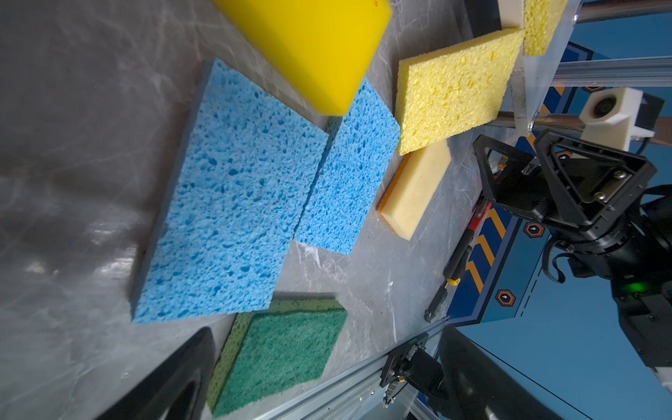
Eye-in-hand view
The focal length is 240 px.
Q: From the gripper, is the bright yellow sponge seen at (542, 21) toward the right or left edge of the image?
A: Right
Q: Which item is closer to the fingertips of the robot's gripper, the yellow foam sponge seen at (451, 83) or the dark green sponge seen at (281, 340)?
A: The dark green sponge
